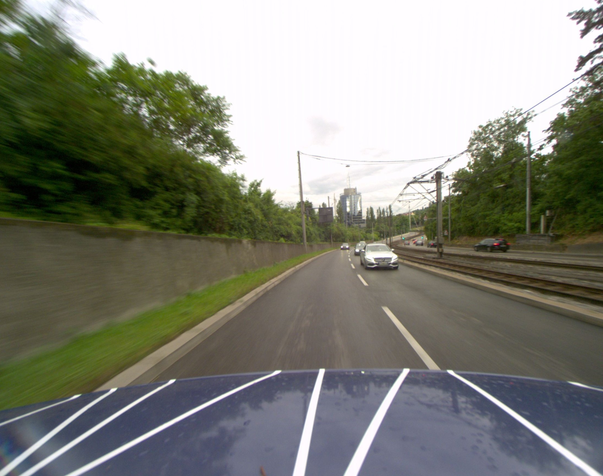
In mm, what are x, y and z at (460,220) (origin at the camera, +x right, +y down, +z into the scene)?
(28392, -3148, 42215)

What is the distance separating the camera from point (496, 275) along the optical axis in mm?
10599

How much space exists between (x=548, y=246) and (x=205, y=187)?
28.9 meters

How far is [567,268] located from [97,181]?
636 inches

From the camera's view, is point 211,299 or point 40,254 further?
point 211,299

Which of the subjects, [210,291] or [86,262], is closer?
[86,262]

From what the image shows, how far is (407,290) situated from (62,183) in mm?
9098

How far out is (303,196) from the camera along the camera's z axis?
28566 mm

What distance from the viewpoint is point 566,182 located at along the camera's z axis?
18.7m

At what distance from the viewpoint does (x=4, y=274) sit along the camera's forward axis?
316cm

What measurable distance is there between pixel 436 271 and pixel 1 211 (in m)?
13.5

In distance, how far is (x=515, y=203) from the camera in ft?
92.4

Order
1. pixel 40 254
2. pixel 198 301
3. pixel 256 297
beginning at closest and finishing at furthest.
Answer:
pixel 40 254 → pixel 198 301 → pixel 256 297

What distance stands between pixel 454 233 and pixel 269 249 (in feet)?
160

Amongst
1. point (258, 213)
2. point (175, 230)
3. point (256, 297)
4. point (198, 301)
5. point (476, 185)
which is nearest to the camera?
point (198, 301)

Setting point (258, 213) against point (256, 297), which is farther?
point (258, 213)

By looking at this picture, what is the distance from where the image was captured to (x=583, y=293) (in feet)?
22.0

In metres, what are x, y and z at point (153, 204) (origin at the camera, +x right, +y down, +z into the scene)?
(-4.44, -0.99, 8.03)

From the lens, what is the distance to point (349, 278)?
1115 centimetres

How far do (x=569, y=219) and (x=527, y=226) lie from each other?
447 centimetres

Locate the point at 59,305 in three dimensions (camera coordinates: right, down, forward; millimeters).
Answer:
(-3223, 909, 3635)

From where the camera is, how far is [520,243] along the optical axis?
991 inches

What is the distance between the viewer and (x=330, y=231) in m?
57.5
